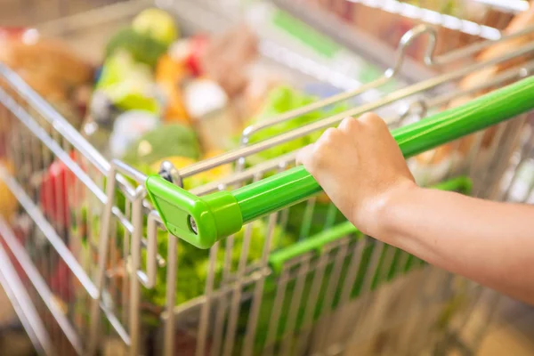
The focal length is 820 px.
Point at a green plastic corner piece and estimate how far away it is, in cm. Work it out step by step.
Pixel: (195, 213)
Endpoints: (147, 190), (238, 230)
Size in the image = sqrt((238 - 147)**2 + (230 - 190)**2) = 99 px
Actual size ~ 8.0 cm
Depth = focal length * actual size / size in the image = 820 * 8.0 / 99 = 66.3 cm
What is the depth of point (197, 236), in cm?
65.2
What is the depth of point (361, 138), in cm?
71.1
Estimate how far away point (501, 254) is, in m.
0.628
